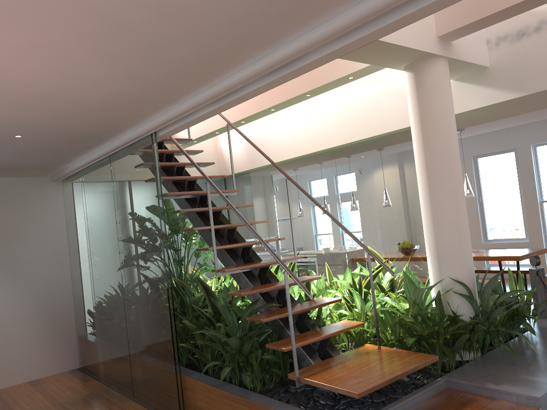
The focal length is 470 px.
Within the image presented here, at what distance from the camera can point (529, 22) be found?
3688 mm

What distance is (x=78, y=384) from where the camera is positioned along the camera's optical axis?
506 cm

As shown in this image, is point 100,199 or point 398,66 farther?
point 100,199

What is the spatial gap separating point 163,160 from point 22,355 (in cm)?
282

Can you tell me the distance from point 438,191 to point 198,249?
6.17 ft

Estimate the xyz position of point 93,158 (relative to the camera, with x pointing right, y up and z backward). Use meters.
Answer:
(-1.72, 0.44, -4.52)

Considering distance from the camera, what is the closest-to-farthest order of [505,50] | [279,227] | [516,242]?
[505,50]
[279,227]
[516,242]

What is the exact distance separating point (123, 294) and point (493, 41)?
12.8 ft

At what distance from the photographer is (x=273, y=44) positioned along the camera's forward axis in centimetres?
229

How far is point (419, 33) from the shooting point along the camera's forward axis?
3.33 m

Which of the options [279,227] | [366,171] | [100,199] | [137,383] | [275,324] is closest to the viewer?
[275,324]

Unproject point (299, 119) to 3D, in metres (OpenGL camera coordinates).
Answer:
(0.32, 1.05, -5.78)

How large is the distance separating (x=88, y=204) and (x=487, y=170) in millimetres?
7190

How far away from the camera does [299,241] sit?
20.2 ft

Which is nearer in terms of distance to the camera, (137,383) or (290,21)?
(290,21)

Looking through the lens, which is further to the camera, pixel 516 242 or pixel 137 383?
pixel 516 242

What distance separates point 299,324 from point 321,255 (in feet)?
7.82

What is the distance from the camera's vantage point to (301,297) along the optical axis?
150 inches

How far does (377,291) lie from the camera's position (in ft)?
13.7

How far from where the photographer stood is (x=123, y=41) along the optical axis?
207 centimetres

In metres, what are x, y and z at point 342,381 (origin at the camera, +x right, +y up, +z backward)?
(0.40, -1.02, -2.73)

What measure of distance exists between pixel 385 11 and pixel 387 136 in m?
3.15

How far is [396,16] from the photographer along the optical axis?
197cm
